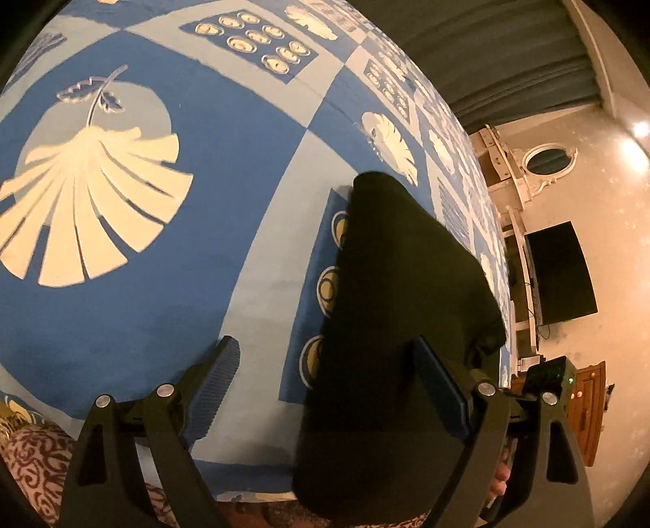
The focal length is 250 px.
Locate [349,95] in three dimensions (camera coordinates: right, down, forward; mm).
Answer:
(32, -237, 269)

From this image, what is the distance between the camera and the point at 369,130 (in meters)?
0.274

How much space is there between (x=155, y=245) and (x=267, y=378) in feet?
0.294

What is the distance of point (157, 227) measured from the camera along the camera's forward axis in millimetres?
100

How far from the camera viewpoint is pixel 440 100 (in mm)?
1013

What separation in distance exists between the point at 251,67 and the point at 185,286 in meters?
0.206

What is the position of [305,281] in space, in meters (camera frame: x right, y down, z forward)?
(-0.012, 0.005, 0.156)

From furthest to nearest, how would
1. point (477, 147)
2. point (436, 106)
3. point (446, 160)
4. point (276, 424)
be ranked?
point (477, 147)
point (436, 106)
point (446, 160)
point (276, 424)

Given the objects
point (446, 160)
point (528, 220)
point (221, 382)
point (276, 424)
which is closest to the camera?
point (221, 382)

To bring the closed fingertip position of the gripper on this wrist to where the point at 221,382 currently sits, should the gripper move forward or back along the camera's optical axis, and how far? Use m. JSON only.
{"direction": "back", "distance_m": 0.039}

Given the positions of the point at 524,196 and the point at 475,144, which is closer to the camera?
the point at 524,196

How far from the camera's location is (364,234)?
17.2 cm

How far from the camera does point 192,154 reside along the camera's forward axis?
0.390 ft

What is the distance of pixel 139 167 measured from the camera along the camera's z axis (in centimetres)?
9.5

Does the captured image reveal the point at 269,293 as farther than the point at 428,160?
No

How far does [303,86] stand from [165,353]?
265 mm

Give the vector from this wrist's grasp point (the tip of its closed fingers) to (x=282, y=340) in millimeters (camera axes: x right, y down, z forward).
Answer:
(-24, 3, 5)

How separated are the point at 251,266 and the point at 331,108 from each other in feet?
0.682

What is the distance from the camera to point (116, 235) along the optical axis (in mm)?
85

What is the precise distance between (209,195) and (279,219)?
0.048 metres

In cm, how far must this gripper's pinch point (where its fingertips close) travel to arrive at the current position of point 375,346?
2.9

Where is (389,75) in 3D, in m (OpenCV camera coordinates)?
(0.163, -0.499, 0.464)

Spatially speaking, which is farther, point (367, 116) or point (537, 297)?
point (537, 297)

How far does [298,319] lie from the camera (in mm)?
146

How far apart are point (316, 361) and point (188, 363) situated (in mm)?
77

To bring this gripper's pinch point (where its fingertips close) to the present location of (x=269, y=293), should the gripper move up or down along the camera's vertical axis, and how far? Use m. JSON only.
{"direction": "up", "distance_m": 0.023}

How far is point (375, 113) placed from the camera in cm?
30.7
